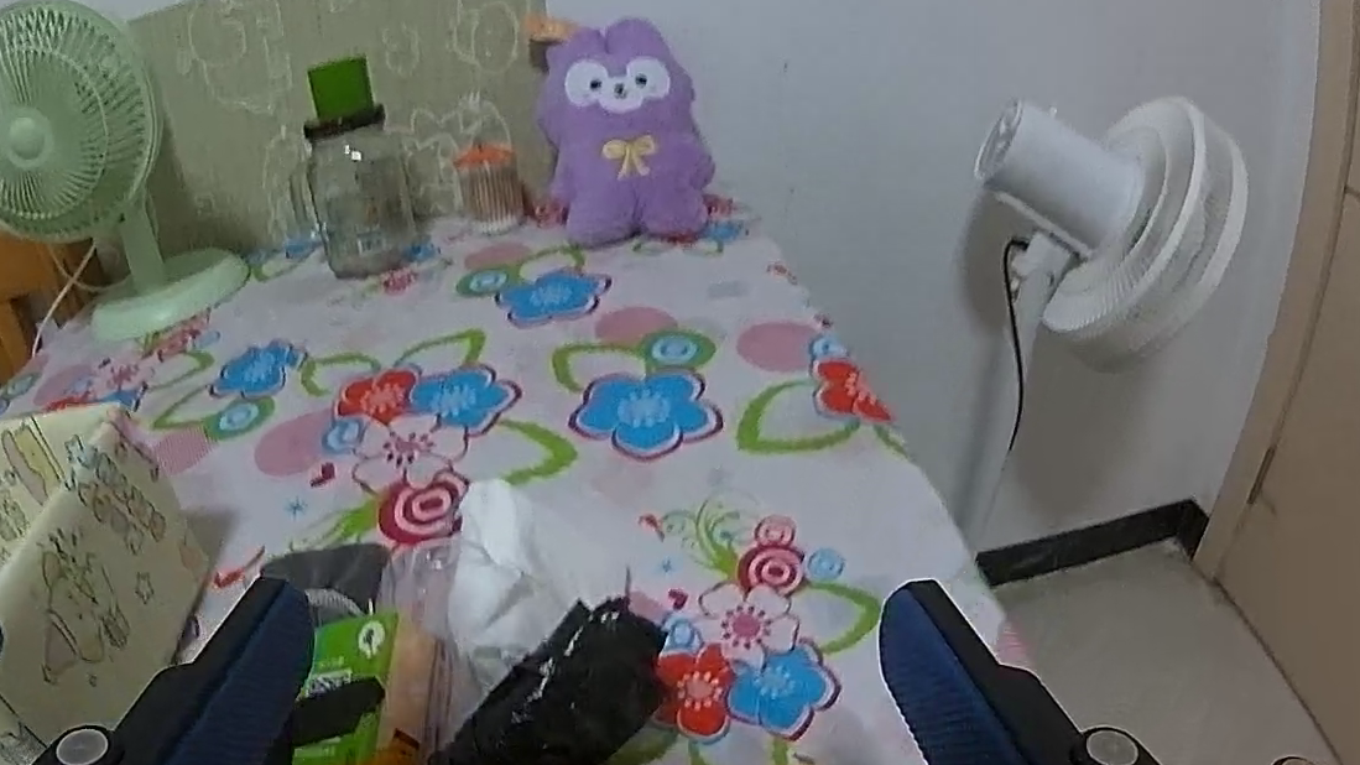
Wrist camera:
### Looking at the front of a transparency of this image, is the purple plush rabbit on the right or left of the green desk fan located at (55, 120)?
right

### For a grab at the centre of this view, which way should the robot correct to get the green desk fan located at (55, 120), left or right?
left

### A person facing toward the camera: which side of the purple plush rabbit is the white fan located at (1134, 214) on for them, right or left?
left

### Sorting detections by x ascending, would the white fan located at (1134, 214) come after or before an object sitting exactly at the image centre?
after

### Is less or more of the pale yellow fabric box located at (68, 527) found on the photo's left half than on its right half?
more

